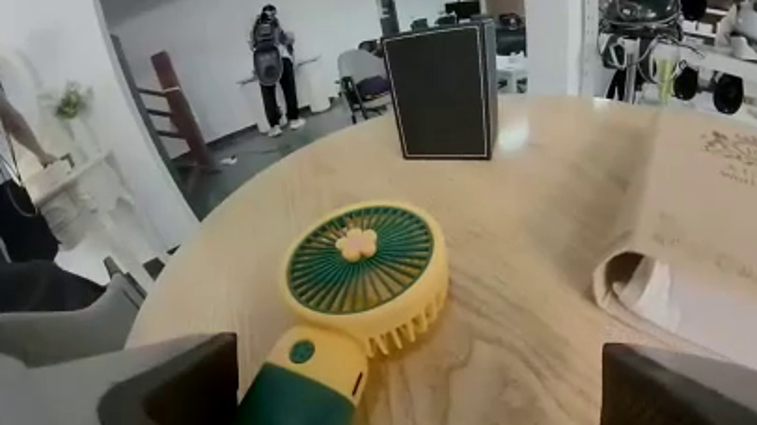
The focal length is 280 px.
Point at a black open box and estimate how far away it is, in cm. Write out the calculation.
Position in the image: (439, 92)
Endpoints: (391, 92), (496, 88)
Size in pixels = sqrt((496 - 391)**2 + (92 - 88)**2) = 105 px
True size ~ 9.0 cm
Distance = focal length * true size / size in pixels = 280 * 9.0 / 105 = 24.0 cm
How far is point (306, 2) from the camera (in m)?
3.21
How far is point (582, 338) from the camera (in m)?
0.11
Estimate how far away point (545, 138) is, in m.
0.28
